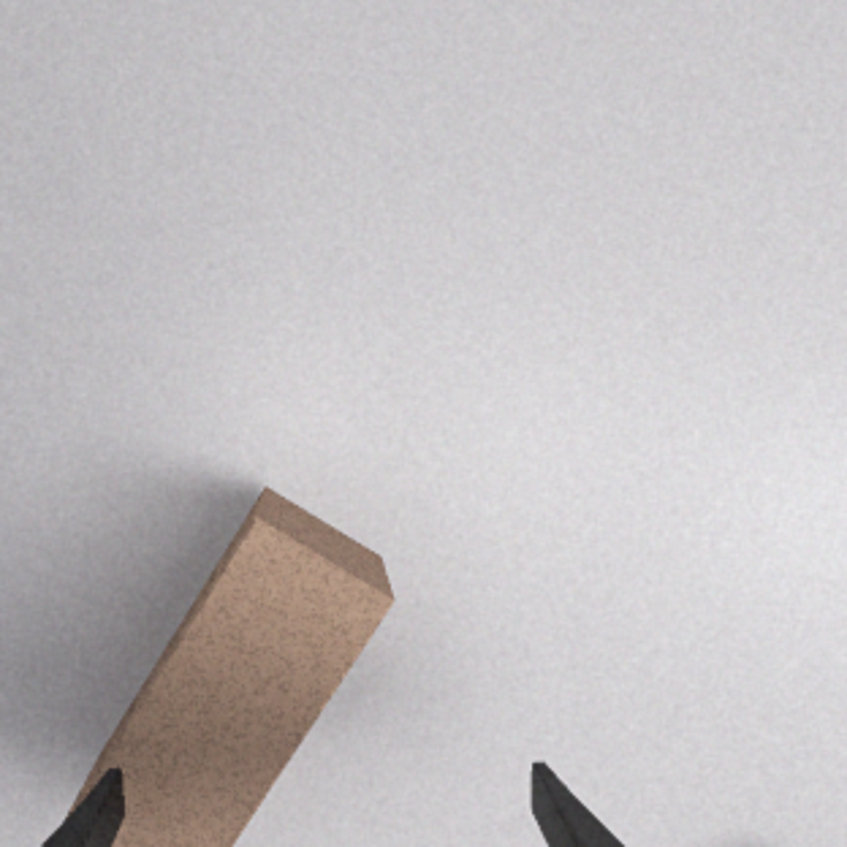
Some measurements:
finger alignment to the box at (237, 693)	left by 1.8 cm, up by 1.9 cm
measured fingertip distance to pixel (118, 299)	11.7 cm
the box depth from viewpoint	16.4 cm
